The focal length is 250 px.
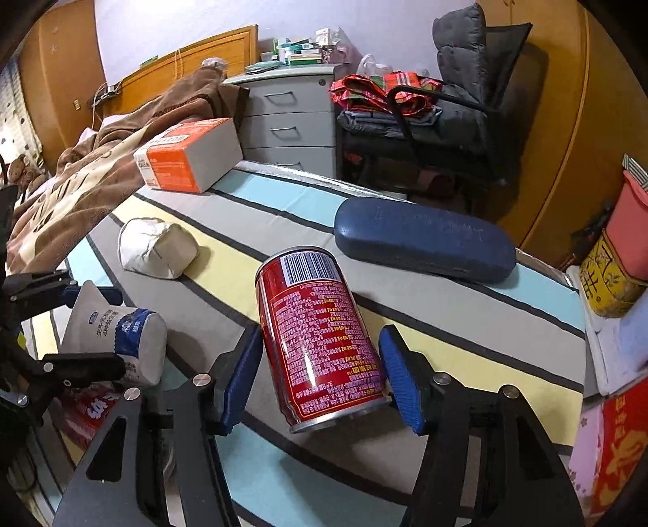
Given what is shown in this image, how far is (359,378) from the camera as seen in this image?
9.3cm

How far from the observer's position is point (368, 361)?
0.323 feet

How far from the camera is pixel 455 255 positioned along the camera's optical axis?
164 mm

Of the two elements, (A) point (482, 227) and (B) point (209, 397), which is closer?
(B) point (209, 397)

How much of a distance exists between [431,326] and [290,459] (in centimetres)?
11.9

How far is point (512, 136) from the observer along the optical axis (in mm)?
440

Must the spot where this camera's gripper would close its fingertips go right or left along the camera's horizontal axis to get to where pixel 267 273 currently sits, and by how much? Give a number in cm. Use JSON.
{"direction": "left", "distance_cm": 2.7}

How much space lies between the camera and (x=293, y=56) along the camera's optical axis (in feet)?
2.317

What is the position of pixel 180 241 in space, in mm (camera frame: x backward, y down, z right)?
(-180, -22, -111)

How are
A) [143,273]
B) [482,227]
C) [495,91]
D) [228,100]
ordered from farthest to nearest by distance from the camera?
[228,100]
[495,91]
[143,273]
[482,227]

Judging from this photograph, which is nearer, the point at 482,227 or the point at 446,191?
the point at 482,227

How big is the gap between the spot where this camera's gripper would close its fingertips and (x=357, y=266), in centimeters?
7.5

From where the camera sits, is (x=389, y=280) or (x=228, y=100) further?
(x=228, y=100)

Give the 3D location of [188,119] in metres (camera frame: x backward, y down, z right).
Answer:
(-0.605, -0.468, -0.403)

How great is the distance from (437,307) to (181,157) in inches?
11.47

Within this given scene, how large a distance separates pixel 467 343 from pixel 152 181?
402 mm

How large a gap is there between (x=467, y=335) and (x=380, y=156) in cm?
56.9

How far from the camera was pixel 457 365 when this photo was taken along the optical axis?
13.1 centimetres

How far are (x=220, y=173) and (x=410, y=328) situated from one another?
27.2cm

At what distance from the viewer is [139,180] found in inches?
18.80

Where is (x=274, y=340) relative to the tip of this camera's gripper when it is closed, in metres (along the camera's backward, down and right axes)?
(0.021, -0.004, -0.020)

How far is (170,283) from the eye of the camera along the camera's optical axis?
0.614 ft

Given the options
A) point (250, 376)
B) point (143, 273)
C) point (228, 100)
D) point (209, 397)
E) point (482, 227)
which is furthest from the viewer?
point (228, 100)

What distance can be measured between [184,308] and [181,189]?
0.183 meters

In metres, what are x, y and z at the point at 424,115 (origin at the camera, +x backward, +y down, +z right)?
(-0.495, -0.383, 0.267)

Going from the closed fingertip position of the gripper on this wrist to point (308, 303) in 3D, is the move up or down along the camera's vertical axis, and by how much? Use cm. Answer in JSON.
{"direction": "up", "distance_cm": 2.1}

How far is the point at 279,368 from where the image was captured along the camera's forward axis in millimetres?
101
